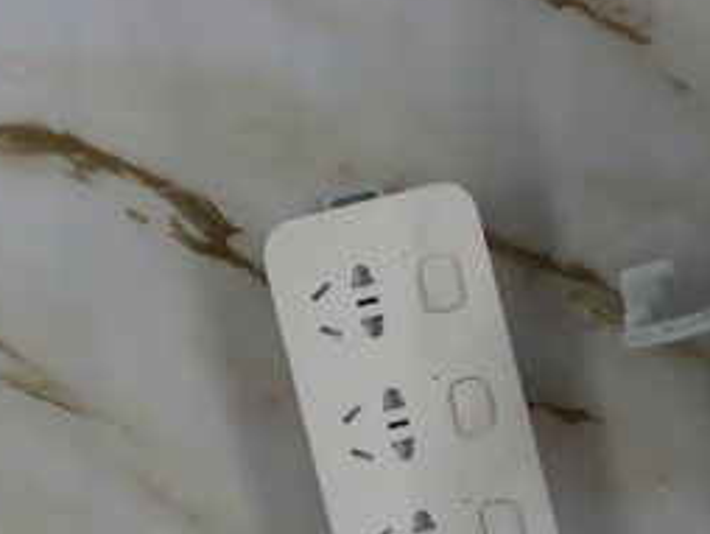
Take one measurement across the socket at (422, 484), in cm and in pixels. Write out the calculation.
Actual span ≈ 7.3 cm
Edge pixels: (328, 508), (537, 456)
Span in the image = √((537 - 328)² + (508 - 456)²) = 215 px
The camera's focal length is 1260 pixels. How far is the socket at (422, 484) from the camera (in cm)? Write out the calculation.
Depth = focal length · actual span / span in the image = 1260 · 7.3 / 215 = 42.8 cm
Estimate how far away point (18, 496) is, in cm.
45.3
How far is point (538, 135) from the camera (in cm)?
45.4
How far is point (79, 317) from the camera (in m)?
0.452
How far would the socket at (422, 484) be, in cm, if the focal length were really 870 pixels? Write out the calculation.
Depth = focal length · actual span / span in the image = 870 · 7.3 / 215 = 29.5 cm
